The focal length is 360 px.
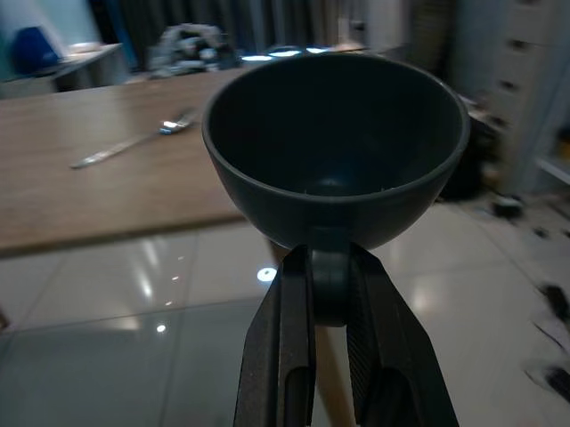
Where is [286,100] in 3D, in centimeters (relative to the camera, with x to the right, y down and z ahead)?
(0.1, -4.6, 15.4)

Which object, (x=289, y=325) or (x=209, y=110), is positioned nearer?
(x=289, y=325)

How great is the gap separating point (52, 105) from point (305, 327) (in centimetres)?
89.3

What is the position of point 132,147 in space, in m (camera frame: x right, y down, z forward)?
(-0.195, -0.081, 0.467)

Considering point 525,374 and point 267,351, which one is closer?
point 267,351

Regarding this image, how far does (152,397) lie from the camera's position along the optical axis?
86.5cm

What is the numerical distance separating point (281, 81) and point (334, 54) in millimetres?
24

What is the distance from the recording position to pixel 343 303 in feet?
0.300

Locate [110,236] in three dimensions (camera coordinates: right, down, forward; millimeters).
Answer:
(-147, 22, 309)

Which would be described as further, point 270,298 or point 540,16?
point 540,16

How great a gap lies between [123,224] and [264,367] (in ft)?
0.915

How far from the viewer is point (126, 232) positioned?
1.013 feet

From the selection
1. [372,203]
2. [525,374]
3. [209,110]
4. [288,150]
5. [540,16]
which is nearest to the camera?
[372,203]

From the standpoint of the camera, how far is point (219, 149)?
12.7 cm

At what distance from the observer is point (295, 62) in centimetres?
14.7

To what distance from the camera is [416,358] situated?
0.225 ft

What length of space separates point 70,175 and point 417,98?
402mm

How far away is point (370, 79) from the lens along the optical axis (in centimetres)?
14.7

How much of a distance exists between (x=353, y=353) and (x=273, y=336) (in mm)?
24

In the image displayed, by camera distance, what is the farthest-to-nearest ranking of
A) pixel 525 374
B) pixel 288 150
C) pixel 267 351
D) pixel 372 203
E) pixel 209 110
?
pixel 525 374, pixel 288 150, pixel 209 110, pixel 372 203, pixel 267 351

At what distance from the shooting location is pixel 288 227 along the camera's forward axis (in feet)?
0.358

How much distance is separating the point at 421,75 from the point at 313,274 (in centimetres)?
8.6

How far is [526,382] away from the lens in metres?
0.808
